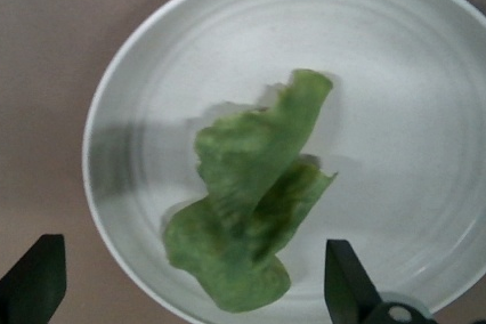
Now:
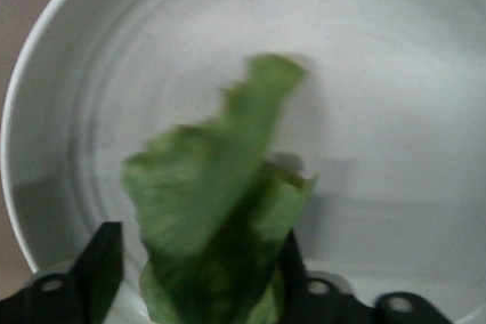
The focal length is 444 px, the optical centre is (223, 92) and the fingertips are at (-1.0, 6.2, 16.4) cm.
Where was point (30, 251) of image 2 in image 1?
[90, 187]
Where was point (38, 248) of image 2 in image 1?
[97, 188]
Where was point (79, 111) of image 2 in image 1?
[139, 99]
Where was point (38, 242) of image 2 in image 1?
[97, 184]
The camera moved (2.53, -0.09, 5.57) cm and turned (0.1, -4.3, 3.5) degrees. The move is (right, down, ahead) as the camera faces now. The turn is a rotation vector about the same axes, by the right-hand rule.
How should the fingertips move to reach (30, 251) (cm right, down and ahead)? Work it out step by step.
Match in image 1: (90, 187)
Lens distortion: small
Without the rotation = (90, 187) rotated by (-0.1, 4.3, -3.5) degrees = (131, 193)
Disparity in x = 131 − 30 = 101 px
Pixels from centre = 131 − 223 = -92 px
Depth = (focal length × move right − pixels from centre × move ahead) / disparity = (444 × 2.53 − (-92) × 5.57) / 101 = (1123.32 − (-512.44)) / 101 = 1635.76 / 101 = 16.2 cm
Right of the camera = (x − centre x) × depth / focal length = (30 − 223) × 16.2 / 444 = -7.0 cm
Down from the camera = (y − centre y) × depth / focal length = (251 − 92) × 16.2 / 444 = 5.8 cm
Offset = (right, down, depth) − fingertips = (-7.0, 5.8, 16.2) − (-1.0, 6.2, 16.4) = (-6.0, -0.4, -0.2) cm
Between the fingers? no
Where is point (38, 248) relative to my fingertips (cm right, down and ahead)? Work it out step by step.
Match in image 1: (97, 188)
Lens distortion: small
Without the rotation = (97, 188) rotated by (-0.1, 4.3, -3.5) degrees = (138, 193)
Disparity in x = 138 − 38 = 100 px
Pixels from centre = 138 − 223 = -85 px
Depth = (focal length × move right − pixels from centre × move ahead) / disparity = (444 × 2.53 − (-85) × 5.57) / 100 = (1123.32 − (-473.45)) / 100 = 1596.77 / 100 = 16.0 cm
Right of the camera = (x − centre x) × depth / focal length = (38 − 223) × 16.0 / 444 = -6.7 cm
Down from the camera = (y − centre y) × depth / focal length = (248 − 92) × 16.0 / 444 = 5.6 cm
Offset = (right, down, depth) − fingertips = (-6.7, 5.6, 16.0) − (-1.0, 6.2, 16.4) = (-5.7, -0.6, -0.4) cm
Between the fingers? no
